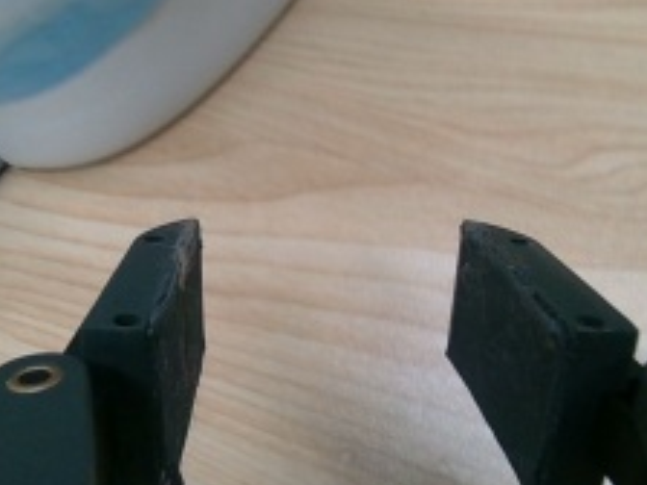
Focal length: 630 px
the surface at (426, 269) range from camera (m) = 0.162
the surface at (206, 134) or the surface at (625, 301) in front = surface at (625, 301)
camera-nearest of the surface at (261, 376) and the surface at (119, 223) = surface at (261, 376)
